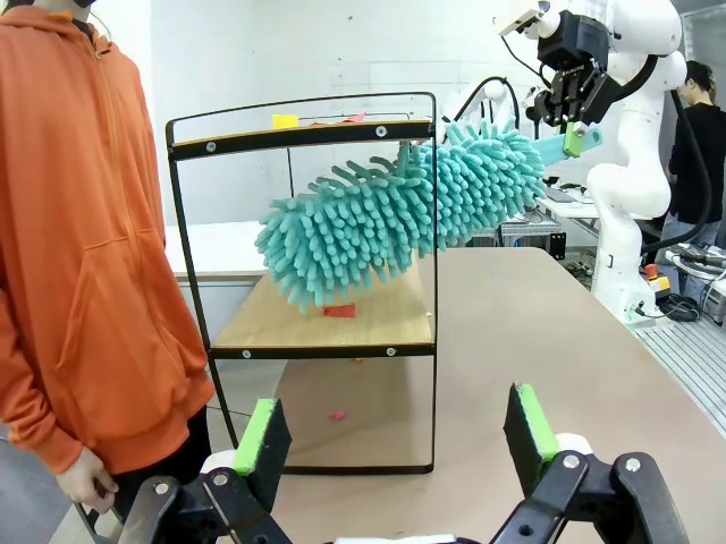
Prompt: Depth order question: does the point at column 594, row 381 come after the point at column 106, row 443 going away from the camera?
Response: Yep.

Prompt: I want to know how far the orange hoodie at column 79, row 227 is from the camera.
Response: The orange hoodie at column 79, row 227 sits about 37.1 centimeters away.

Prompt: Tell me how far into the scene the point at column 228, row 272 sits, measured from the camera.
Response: Roughly 106.7 centimeters.

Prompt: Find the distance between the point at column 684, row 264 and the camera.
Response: Depth: 102.8 centimeters.

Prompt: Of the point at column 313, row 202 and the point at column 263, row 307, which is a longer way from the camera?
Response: I'd go with the point at column 263, row 307.

